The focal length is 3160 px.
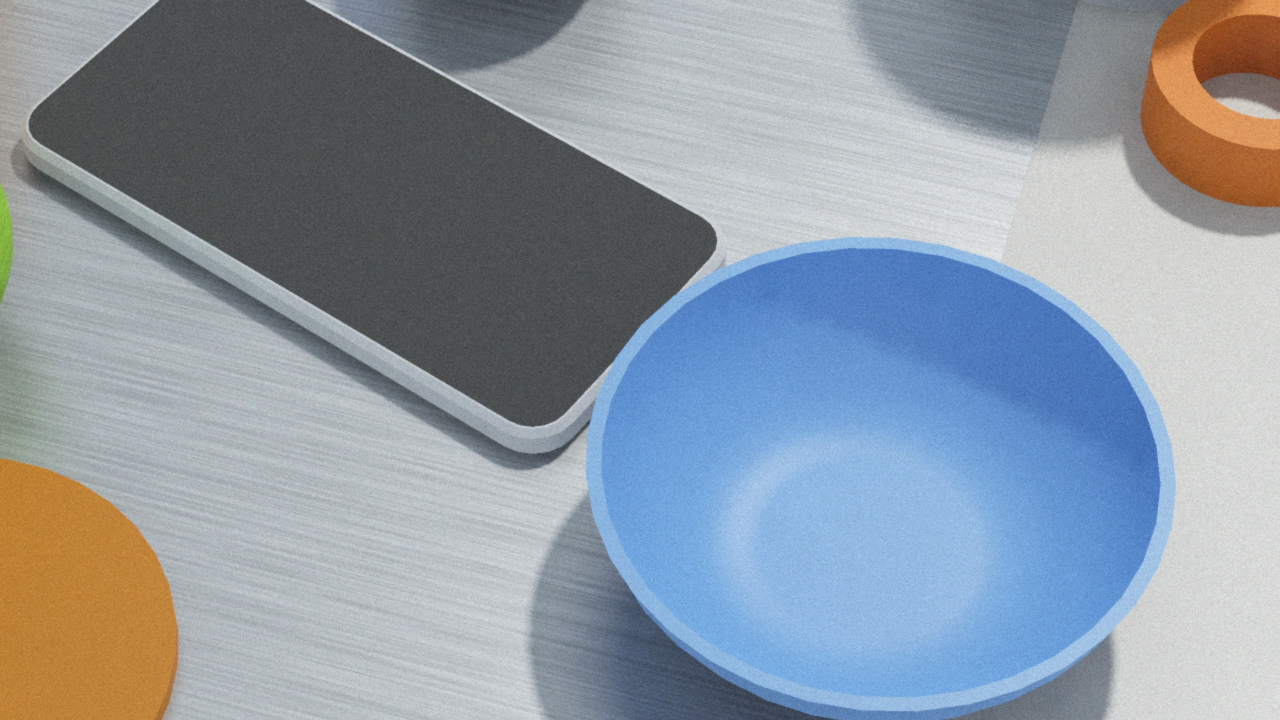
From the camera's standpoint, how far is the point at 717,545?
636mm

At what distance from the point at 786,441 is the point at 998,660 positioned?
0.226 feet

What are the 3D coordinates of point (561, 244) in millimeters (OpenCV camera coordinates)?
(-17, -25, 680)

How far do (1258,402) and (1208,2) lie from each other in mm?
101

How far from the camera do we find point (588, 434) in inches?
24.27

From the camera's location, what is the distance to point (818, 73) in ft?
2.374

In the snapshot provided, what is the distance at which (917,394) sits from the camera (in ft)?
2.149

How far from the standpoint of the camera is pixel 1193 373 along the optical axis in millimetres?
671

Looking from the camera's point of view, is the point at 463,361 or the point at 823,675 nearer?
the point at 823,675

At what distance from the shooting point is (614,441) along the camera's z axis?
62.2 centimetres

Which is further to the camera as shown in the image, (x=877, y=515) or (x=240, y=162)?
(x=240, y=162)

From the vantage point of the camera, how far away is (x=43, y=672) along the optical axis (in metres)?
0.617

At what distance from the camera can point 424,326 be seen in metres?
0.666

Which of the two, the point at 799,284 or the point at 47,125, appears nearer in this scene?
the point at 799,284

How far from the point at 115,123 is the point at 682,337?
147mm

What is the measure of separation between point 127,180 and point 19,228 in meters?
0.026

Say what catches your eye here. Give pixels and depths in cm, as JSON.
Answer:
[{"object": "phone", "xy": [376, 205], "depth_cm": 68.7}]

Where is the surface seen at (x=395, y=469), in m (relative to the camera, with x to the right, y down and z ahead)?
(-0.050, 0.023, 0.653)
